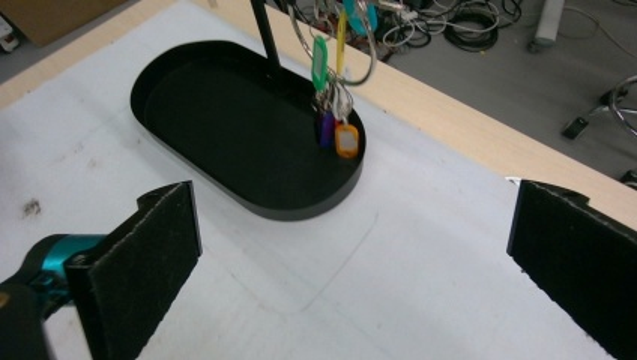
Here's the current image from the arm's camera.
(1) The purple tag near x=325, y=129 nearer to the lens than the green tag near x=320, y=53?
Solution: No.
